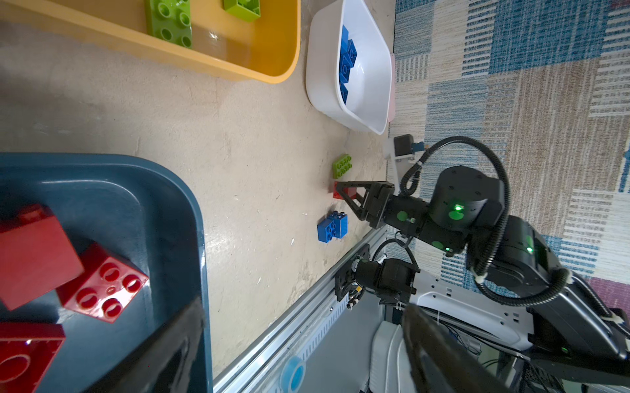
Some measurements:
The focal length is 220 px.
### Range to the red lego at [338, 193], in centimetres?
around 44.7 cm

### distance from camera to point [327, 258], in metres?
around 0.451 m

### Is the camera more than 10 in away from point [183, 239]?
no

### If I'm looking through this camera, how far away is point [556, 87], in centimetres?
around 52.5 cm

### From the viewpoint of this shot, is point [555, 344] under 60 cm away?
yes

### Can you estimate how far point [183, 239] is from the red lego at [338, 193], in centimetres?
around 32.3 cm

